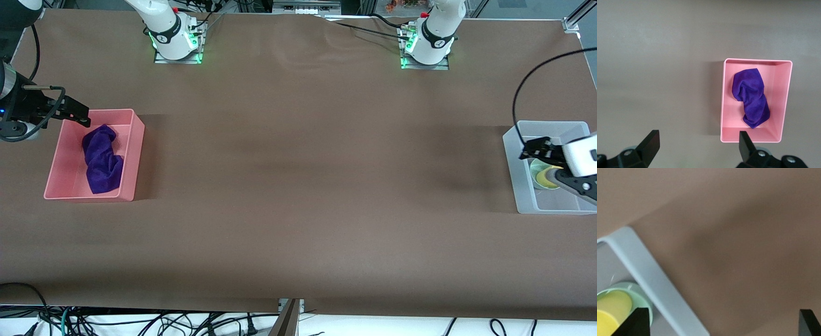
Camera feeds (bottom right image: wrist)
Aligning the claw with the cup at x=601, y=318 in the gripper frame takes 8 inches left and 5 inches down.
